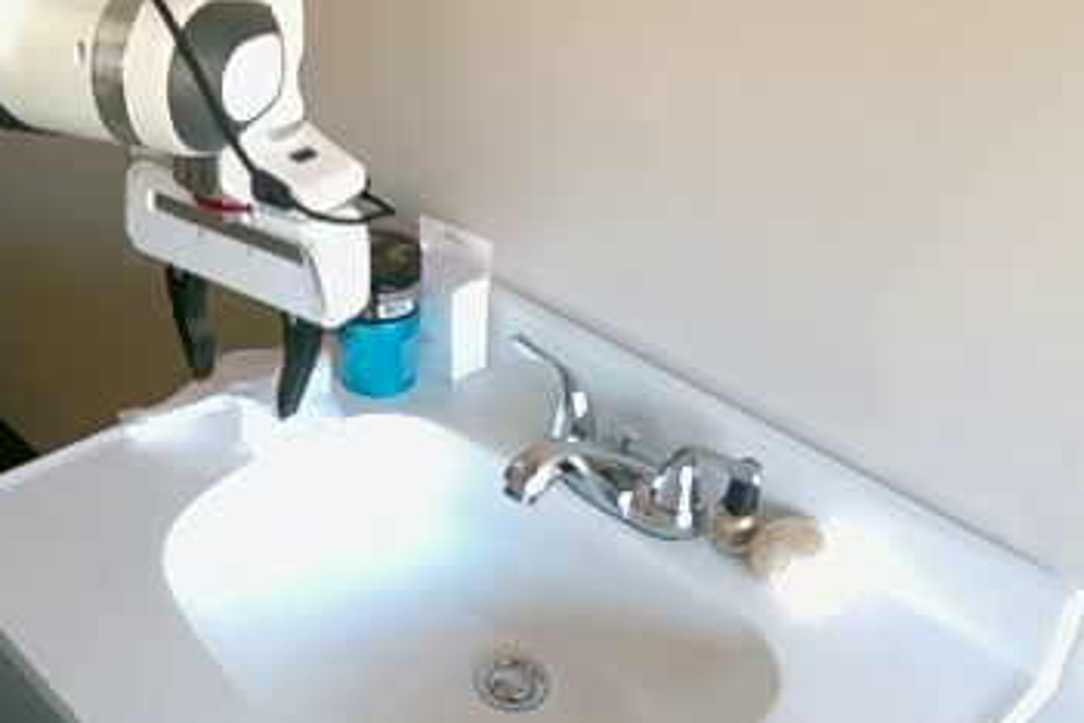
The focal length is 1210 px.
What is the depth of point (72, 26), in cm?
65.3
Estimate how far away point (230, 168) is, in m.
0.762
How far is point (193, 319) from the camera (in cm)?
89.3
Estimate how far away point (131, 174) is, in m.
0.852
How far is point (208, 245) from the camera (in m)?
0.837
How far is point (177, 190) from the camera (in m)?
0.831
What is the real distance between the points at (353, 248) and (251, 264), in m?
0.079
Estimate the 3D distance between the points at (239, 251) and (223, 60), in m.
0.187
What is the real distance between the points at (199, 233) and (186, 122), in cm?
18.4
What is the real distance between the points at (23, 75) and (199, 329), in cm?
26.5
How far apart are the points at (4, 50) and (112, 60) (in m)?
0.066
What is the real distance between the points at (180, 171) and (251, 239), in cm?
6.4
